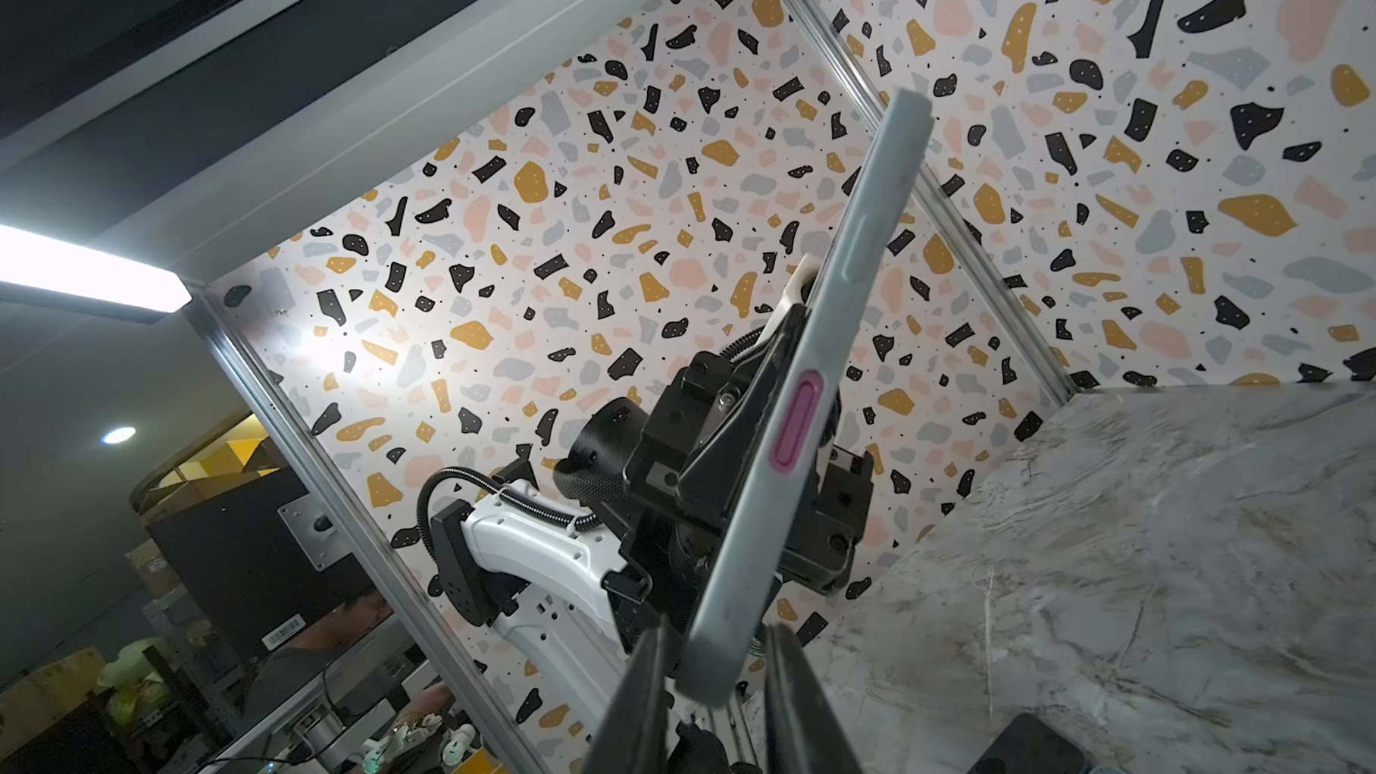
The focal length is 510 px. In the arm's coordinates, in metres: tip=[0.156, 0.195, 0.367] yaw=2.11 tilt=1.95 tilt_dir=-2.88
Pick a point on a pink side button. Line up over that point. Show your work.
Pink side button: at (796, 422)
Where the gripper would land: (711, 652)
Gap right in the picture ~ 0.037 m
Gap up in the picture ~ 0.008 m
Picture right, in the arm's axes = (cos(yaw), sin(yaw)) = (cos(2.11), sin(2.11)) = (-0.513, 0.858)
Picture up, in the arm's axes = (-sin(yaw), cos(yaw)) = (-0.858, -0.513)
Move = gap right * picture right + gap up * picture up = 0.037 * (-0.513, 0.858) + 0.008 * (-0.858, -0.513) = (-0.026, 0.028) m
Target = tip + move = (0.156, 0.195) + (-0.026, 0.028) = (0.130, 0.223) m
Distance to move = sqrt((-0.026)**2 + 0.028**2) = 0.038 m
Lined up before the move (within 0.02 m)? 0.038 >= 0.02, so no
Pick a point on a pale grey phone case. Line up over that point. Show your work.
Pale grey phone case: at (827, 383)
Where the gripper would land: (711, 652)
Gap right in the picture ~ 0.047 m
Gap up in the picture ~ 0.012 m
Picture right, in the arm's axes = (cos(yaw), sin(yaw)) = (cos(2.11), sin(2.11)) = (-0.513, 0.858)
Picture up, in the arm's axes = (-sin(yaw), cos(yaw)) = (-0.858, -0.513)
Move = gap right * picture right + gap up * picture up = 0.047 * (-0.513, 0.858) + 0.012 * (-0.858, -0.513) = (-0.034, 0.034) m
Target = tip + move = (0.156, 0.195) + (-0.034, 0.034) = (0.122, 0.229) m
Distance to move = sqrt((-0.034)**2 + 0.034**2) = 0.048 m
Lined up before the move (within 0.02 m)? 0.048 >= 0.02, so no
